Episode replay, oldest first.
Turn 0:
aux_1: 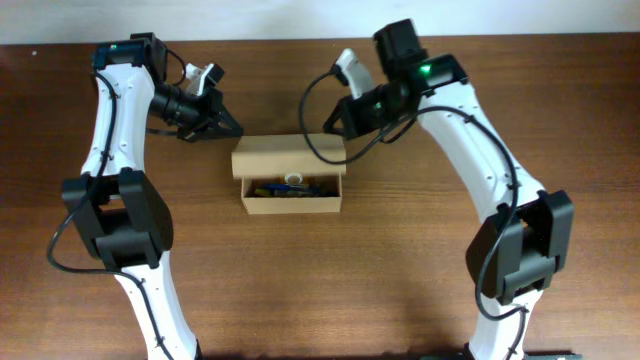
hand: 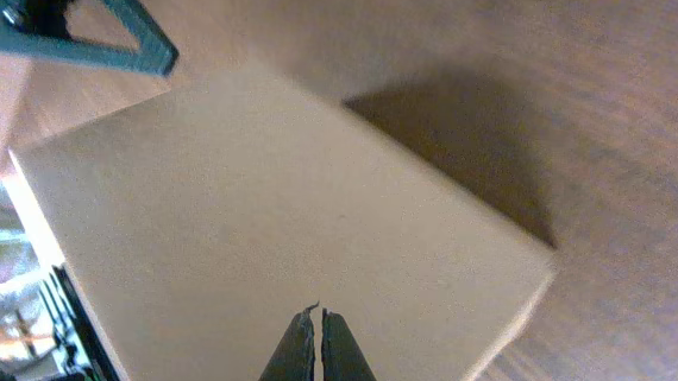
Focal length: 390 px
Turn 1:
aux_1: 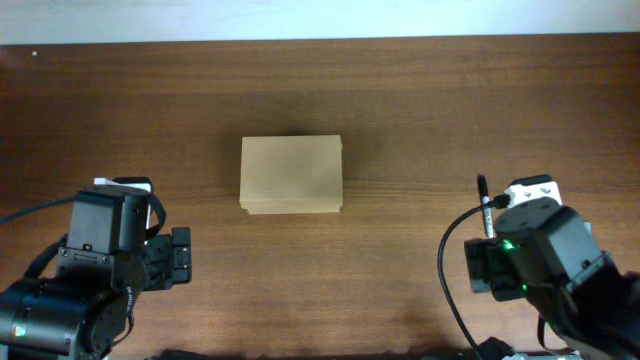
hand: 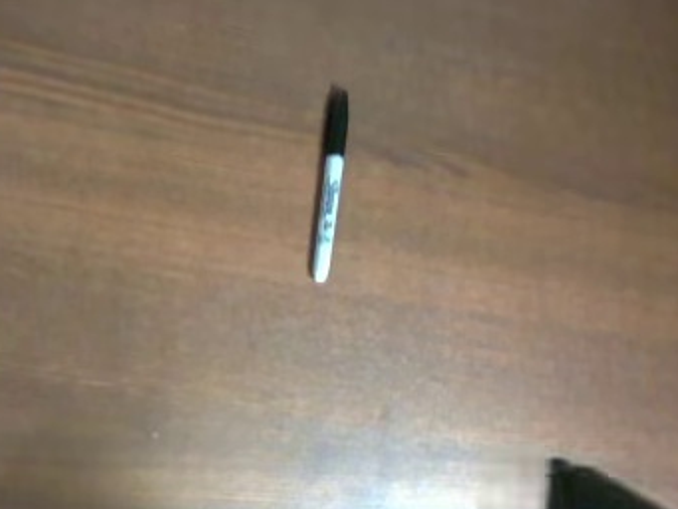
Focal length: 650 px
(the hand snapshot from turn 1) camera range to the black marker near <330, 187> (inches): 17.6
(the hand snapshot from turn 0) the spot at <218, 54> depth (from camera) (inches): 15.6
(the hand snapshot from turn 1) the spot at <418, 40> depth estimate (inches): 19.6
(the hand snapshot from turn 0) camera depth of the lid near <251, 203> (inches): 6.6
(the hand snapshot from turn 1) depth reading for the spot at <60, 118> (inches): 15.8
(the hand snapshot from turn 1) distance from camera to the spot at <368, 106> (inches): 18.7
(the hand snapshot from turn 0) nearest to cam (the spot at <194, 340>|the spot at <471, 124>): spot at <194, 340>
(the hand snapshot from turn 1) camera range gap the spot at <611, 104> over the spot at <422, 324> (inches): 3.3
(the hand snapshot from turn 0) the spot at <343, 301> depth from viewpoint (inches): 5.3
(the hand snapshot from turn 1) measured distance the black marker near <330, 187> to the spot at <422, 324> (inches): 4.6
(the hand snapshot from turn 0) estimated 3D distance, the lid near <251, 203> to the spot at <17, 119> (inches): 29.9
